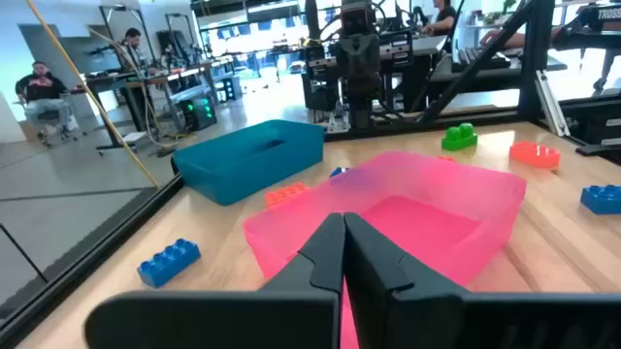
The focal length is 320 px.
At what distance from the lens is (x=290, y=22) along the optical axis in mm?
4500

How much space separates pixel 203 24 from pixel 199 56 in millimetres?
460

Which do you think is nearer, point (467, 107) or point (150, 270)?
point (150, 270)

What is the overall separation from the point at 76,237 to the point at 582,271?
276.1 centimetres

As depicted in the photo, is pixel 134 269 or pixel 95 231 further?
pixel 95 231

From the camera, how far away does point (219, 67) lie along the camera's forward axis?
4.740 meters

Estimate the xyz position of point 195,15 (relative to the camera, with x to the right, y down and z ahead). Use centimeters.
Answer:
(-167.0, -229.6, 442.5)

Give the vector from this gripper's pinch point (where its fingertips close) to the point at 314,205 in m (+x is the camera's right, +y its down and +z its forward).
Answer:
(-0.008, 0.015, 0.278)

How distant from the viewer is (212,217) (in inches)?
19.12

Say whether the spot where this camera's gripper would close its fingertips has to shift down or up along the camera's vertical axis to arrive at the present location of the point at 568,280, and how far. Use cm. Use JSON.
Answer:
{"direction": "down", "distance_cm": 7.4}

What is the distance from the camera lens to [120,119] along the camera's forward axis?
470.6cm

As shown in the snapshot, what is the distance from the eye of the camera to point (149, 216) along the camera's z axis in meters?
0.512

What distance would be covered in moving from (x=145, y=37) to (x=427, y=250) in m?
5.204

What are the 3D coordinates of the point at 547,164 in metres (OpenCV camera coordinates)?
(0.358, -0.020, 0.475)

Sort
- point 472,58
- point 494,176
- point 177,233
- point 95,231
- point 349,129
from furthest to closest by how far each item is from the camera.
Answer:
point 95,231, point 472,58, point 349,129, point 177,233, point 494,176

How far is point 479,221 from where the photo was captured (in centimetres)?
37.7

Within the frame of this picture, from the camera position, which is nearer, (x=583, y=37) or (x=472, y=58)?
(x=583, y=37)

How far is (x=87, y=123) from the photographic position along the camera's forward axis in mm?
4840

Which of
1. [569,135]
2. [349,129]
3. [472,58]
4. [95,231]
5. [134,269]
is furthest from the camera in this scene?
[95,231]

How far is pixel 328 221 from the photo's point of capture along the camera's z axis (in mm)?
99

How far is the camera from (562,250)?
1.032 feet

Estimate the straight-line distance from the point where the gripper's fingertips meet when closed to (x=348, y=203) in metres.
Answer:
0.314

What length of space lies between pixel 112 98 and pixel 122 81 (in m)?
0.915

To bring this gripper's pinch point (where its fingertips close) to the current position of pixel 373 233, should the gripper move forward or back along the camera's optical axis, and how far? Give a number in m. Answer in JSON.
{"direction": "back", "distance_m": 0.022}

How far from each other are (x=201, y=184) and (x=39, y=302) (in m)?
0.263

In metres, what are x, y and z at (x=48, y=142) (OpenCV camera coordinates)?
(-3.987, -0.521, 4.672)

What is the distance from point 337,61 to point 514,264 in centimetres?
39.4
